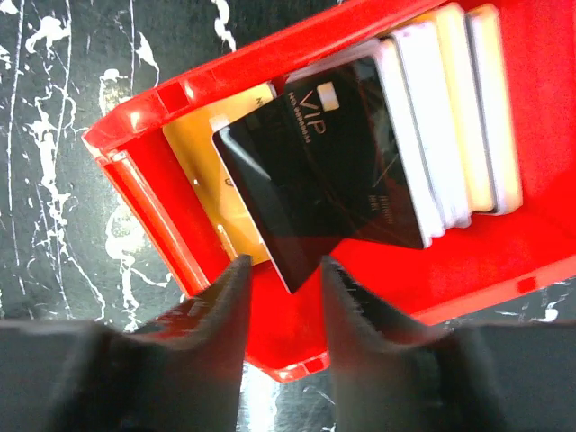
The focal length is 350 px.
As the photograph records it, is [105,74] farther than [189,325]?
Yes

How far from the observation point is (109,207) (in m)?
0.193

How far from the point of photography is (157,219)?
0.493ft

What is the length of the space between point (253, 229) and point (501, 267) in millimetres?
114

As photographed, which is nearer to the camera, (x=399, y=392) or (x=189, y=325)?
(x=399, y=392)

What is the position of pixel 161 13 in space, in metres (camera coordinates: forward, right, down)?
(0.159, -0.059, -0.094)

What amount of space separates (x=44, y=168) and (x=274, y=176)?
0.123m

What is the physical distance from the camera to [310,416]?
0.267 meters

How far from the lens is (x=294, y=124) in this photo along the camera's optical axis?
16.4cm

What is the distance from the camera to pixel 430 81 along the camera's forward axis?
132 millimetres

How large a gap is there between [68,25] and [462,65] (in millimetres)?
170

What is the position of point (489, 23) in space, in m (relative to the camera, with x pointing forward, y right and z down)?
(0.126, 0.071, -0.071)

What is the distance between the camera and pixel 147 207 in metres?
0.148

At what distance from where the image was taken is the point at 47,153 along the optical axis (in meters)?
0.179

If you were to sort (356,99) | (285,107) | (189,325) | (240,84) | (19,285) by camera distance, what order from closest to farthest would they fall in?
(189,325) → (240,84) → (356,99) → (285,107) → (19,285)

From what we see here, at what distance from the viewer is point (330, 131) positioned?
15.5cm

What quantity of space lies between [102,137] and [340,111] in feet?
0.297
